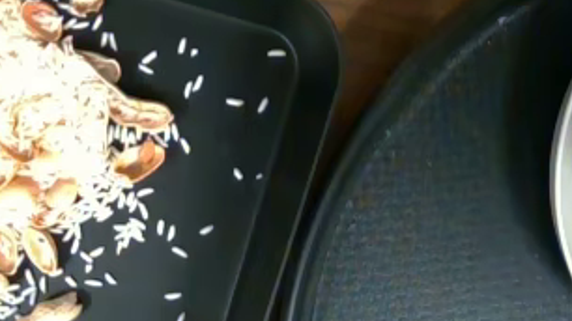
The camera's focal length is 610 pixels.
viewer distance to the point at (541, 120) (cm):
24
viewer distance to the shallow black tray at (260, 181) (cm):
24
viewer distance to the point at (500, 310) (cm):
25
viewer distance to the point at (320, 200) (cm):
22
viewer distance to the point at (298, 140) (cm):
23
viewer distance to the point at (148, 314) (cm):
24
